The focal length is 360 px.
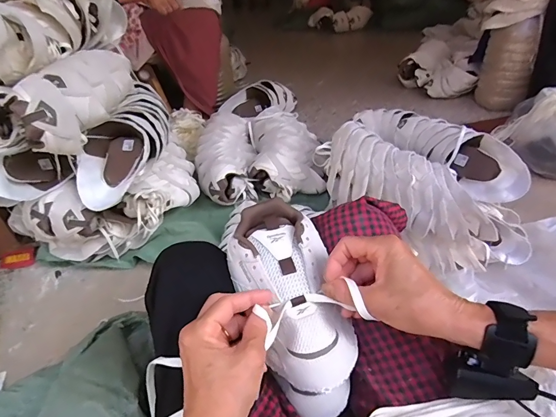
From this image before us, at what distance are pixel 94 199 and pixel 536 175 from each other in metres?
1.235

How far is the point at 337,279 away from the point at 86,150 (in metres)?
0.720

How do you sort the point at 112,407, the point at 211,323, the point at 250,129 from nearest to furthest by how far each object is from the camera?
the point at 211,323, the point at 112,407, the point at 250,129

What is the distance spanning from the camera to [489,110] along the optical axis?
137.7 centimetres

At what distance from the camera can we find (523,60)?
4.094ft

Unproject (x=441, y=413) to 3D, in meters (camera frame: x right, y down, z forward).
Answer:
(0.147, 0.184, 0.318)

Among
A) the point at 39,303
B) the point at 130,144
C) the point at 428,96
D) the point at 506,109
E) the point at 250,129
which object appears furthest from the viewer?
the point at 428,96

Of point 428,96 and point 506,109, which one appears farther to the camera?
point 428,96

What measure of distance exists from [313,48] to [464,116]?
132.7 cm

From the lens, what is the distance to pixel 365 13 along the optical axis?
232.9 centimetres

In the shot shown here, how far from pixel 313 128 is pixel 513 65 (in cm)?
73.3

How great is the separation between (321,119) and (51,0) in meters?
0.976

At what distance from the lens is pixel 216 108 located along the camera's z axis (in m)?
1.447

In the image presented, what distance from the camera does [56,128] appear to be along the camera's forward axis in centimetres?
65.1

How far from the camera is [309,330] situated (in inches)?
13.69

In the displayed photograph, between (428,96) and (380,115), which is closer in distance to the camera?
(380,115)

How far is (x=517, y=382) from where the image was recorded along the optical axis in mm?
312

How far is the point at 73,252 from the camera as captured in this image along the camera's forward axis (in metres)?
0.909

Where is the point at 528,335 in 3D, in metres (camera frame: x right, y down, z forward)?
(0.197, 0.100, 0.280)

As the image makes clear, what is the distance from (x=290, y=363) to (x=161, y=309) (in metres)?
0.155

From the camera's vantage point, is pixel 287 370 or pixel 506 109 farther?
pixel 506 109

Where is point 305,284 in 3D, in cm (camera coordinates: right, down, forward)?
(2.9, 8.0, 37.4)

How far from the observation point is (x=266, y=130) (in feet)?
3.819
